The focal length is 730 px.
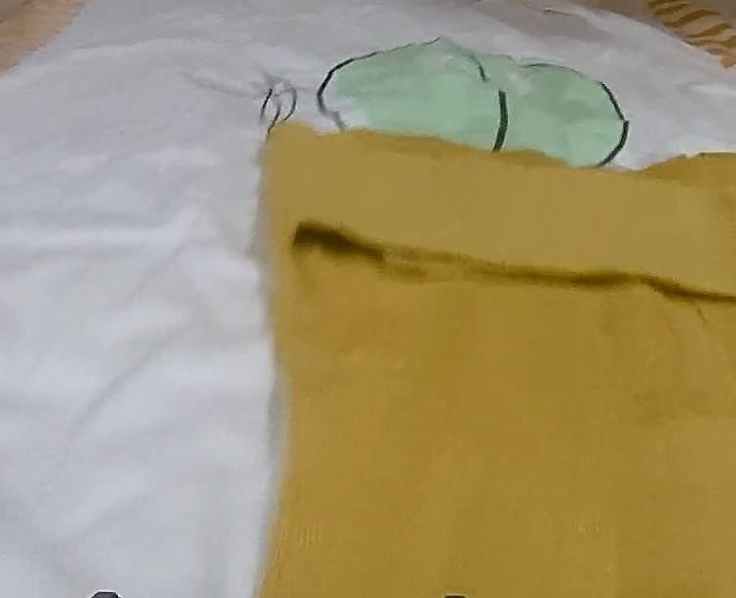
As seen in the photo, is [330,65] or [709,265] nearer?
[709,265]

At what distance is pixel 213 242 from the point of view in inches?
12.21

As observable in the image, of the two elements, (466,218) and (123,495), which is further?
(466,218)

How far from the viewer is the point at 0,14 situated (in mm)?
686

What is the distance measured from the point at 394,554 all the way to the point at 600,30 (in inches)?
29.98

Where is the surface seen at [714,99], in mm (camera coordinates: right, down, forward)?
(325, -199, 612)

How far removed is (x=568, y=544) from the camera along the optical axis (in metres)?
0.185

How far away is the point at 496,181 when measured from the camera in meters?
0.380

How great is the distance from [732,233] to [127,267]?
1.009 feet

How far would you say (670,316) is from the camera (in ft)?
0.958

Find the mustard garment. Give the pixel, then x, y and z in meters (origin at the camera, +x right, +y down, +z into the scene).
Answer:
(632, 426), at (0.089, 0.039, 0.229)

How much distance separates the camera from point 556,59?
0.632 m

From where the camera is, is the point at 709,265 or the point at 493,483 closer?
the point at 493,483

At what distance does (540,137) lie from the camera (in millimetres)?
468

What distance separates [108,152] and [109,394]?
22.1 centimetres

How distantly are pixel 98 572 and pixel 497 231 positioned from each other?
0.230 m

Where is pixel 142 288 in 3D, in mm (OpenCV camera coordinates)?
(-87, -6, 275)

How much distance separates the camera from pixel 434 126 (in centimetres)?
47.3
